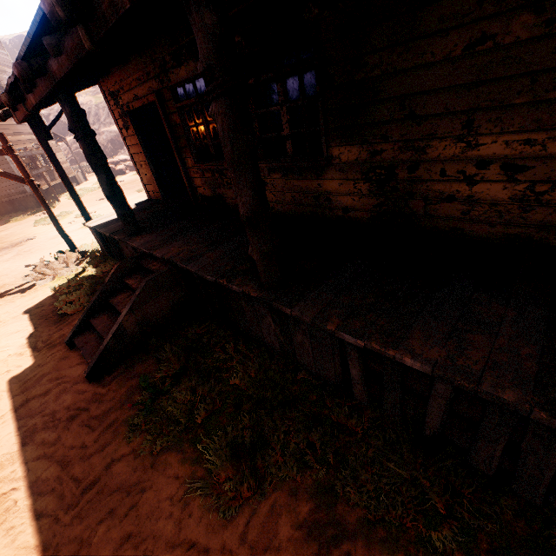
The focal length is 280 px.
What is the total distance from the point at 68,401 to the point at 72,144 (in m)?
38.8

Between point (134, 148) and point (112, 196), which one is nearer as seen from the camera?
point (112, 196)

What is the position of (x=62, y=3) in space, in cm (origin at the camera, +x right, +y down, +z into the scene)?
(-158, -201, 204)

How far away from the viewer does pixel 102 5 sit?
2086mm

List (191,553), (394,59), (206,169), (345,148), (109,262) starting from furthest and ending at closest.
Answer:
(109,262), (206,169), (345,148), (394,59), (191,553)

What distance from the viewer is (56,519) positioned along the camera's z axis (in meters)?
2.47

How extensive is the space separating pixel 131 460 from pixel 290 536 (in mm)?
1726

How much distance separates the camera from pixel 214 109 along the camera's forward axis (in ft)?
7.08

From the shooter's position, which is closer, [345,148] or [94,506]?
[94,506]

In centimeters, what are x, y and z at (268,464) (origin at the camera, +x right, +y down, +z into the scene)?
(-8, 168, 250)

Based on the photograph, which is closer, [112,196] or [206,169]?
[112,196]

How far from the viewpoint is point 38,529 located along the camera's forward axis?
2.42 meters

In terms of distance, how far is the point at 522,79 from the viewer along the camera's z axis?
2.26 m

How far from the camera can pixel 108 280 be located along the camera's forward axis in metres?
4.67

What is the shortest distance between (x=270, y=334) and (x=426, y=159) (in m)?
2.63

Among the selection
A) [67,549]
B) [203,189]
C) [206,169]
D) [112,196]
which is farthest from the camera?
[203,189]

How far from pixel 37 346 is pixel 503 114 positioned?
7078 millimetres

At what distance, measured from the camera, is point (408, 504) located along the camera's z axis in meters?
2.06

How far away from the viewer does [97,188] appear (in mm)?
19234

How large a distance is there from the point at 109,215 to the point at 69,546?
723 centimetres

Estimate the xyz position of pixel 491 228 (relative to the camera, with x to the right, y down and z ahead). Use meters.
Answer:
(2.25, -0.53, 2.93)

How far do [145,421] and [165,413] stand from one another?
0.25m

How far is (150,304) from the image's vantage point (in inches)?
162
